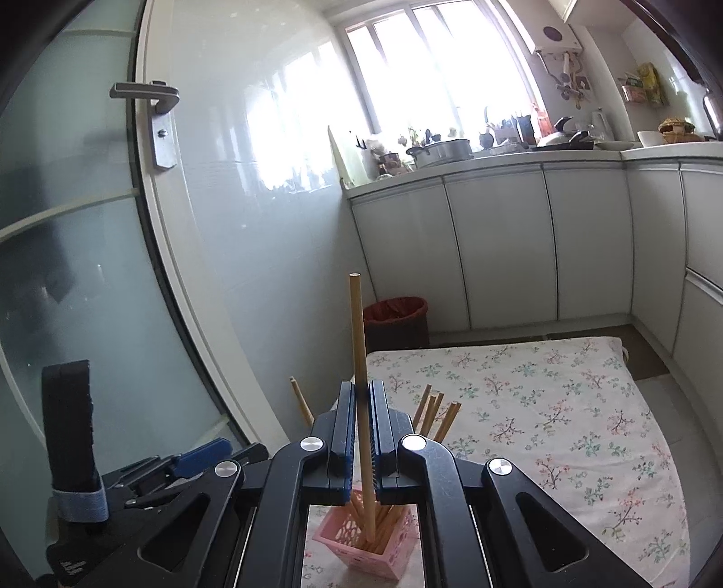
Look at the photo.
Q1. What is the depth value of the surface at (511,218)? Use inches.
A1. 34.9in from the camera.

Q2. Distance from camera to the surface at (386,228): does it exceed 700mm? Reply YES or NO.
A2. YES.

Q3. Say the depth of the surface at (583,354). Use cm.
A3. The camera is 43.6cm from the surface at (583,354).

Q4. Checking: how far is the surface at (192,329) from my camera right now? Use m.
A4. Around 0.330m.

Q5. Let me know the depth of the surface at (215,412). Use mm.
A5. Estimated at 364mm.

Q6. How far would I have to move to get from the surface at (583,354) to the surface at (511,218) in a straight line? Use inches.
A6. I'd say 25.3in.

